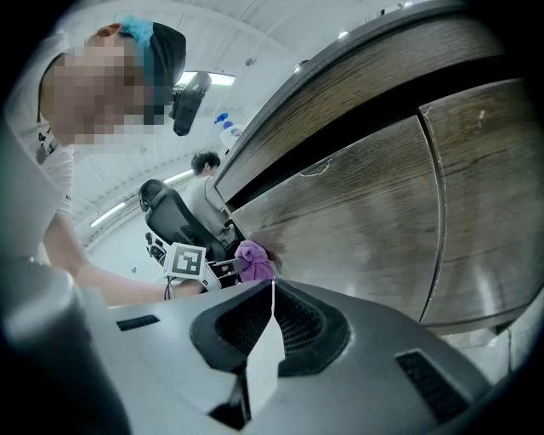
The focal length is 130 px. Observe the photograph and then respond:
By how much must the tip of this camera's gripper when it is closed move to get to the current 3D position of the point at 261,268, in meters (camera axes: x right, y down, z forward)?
(-0.023, 0.088, 0.225)

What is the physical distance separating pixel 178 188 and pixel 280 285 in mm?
5199

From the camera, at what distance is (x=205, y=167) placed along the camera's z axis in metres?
0.898

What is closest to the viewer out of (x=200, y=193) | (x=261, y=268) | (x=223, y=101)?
(x=261, y=268)

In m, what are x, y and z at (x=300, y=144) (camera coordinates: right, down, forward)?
(0.034, -0.088, 0.143)

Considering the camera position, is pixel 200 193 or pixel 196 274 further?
pixel 200 193

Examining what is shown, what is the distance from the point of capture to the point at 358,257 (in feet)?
0.584

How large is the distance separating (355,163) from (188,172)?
4598mm

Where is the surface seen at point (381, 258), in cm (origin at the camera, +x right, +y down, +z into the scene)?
(16.3, 6.4, 15.3)

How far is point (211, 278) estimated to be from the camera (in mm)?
216

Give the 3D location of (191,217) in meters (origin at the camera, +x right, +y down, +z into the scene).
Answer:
(-0.522, 0.012, 0.752)

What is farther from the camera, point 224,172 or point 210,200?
point 210,200

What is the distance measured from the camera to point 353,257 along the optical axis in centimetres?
18.4

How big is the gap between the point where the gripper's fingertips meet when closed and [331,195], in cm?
12.6

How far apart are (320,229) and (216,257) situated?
0.804 m

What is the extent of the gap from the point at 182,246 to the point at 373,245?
0.321 m

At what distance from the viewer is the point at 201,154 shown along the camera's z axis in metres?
0.874

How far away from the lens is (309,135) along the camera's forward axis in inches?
5.11

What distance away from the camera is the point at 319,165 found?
14.6 cm

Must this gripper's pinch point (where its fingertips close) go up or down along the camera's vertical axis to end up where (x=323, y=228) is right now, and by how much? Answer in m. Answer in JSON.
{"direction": "up", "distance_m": 0.034}

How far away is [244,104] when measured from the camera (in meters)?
2.663

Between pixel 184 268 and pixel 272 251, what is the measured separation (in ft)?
0.643

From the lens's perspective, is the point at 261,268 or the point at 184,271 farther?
the point at 261,268

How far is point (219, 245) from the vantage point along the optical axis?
807 millimetres

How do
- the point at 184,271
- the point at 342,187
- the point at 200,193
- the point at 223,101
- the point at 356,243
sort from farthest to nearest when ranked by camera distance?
the point at 223,101 > the point at 200,193 > the point at 184,271 > the point at 356,243 > the point at 342,187

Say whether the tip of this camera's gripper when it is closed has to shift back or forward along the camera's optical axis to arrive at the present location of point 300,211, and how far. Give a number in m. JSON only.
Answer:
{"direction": "forward", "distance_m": 0.093}

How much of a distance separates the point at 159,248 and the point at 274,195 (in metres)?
3.750
